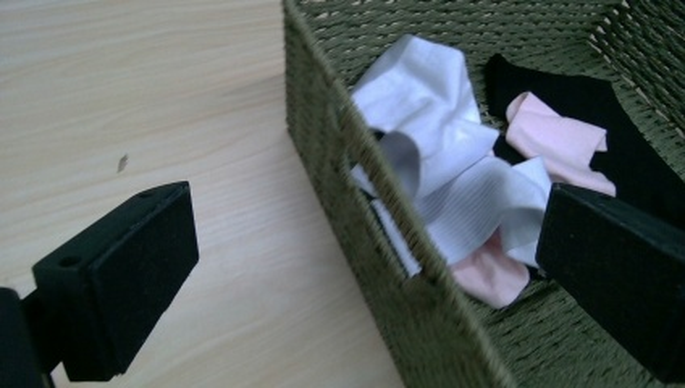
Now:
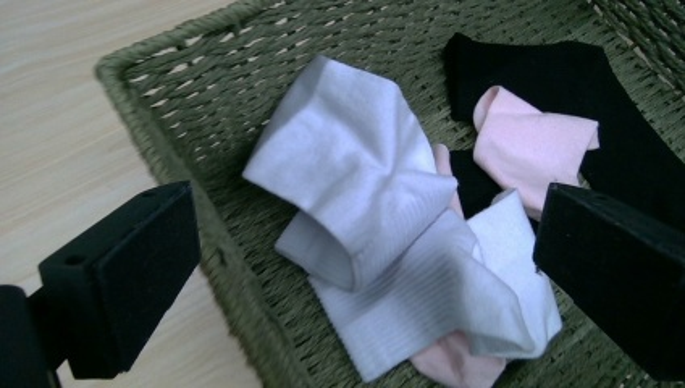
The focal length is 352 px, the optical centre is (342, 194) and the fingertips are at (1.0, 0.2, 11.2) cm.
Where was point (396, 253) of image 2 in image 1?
[450, 175]
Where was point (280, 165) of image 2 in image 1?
[368, 105]
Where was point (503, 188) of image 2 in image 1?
[529, 158]
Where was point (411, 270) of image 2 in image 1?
[459, 192]
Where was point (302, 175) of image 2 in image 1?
[385, 112]
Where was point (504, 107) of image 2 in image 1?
[532, 107]
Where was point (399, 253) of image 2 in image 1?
[452, 177]
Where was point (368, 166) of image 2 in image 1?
[438, 104]
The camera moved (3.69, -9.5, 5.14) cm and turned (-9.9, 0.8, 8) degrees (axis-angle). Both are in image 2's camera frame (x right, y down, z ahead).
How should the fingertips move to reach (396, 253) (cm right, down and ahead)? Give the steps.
Same point in image 1: (450, 175)
Lens distortion: small
Corrected for the turn = (450, 175) rotated by (9.9, -0.8, -8) degrees = (440, 98)
Parallax in y = 98 - 253 = -155 px
Pixels from centre = 98 - 194 = -96 px
Depth = (focal length · move down - pixels from centre · move ahead) / parallax = (352 · (-9.5) - (-96) · 5.14) / (-155) = (-3344 - (-493.44)) / (-155) = -2850.56 / (-155) = 18.4 cm
Right of the camera = (x - centre x) · depth / focal length = (396 - 342) · 18.4 / 352 = 2.8 cm
Down from the camera = (y - centre y) · depth / focal length = (253 - 194) · 18.4 / 352 = 3.1 cm
Offset = (right, down, depth) - fingertips = (2.8, 3.1, 18.4) - (1.0, 0.2, 11.2) = (1.8, 2.9, 7.2) cm
Between the fingers? no
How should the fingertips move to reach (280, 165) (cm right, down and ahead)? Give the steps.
Same point in image 1: (368, 105)
Lens distortion: small
Corrected for the turn = (368, 105) rotated by (9.9, -0.8, -8) degrees = (347, 34)
Parallax in y = 34 - 165 = -131 px
Pixels from centre = 34 - 194 = -160 px
Depth = (focal length · move down - pixels from centre · move ahead) / parallax = (352 · (-9.5) - (-160) · 5.14) / (-131) = (-3344 - (-822.4)) / (-131) = -2521.6 / (-131) = 19.2 cm
Right of the camera = (x - centre x) · depth / focal length = (280 - 342) · 19.2 / 352 = -3.4 cm
Down from the camera = (y - centre y) · depth / focal length = (165 - 194) · 19.2 / 352 = -1.6 cm
Offset = (right, down, depth) - fingertips = (-3.4, -1.6, 19.2) - (1.0, 0.2, 11.2) = (-4.4, -1.8, 8.0) cm
Between the fingers? no
